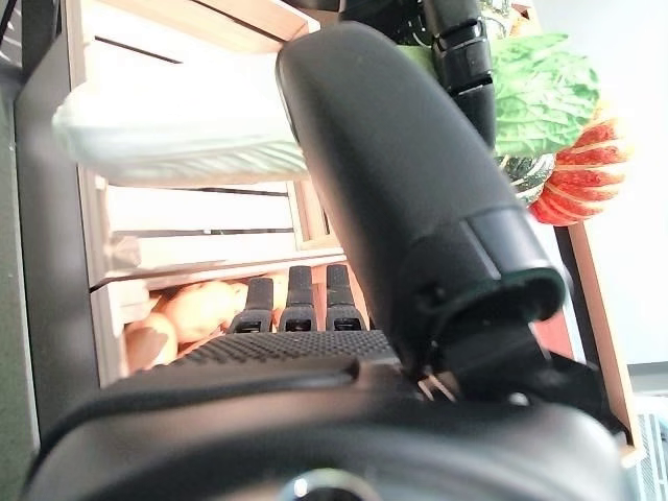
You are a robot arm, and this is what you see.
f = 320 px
how far away is the spot at column 132, row 336 from the camera in this shot 31.1 centimeters
how much further is the spot at column 55, row 49 than the spot at column 483, row 42 from the cam 32.3 centimeters
How much is the distance from the spot at column 55, row 49 to the spot at column 253, row 246? 42.7 centimeters
Which has the larger depth value, the spot at column 253, row 246 or the spot at column 146, row 355? the spot at column 253, row 246
the camera and the spot at column 481, row 77 less than 30 centimeters apart? Answer yes or no. yes
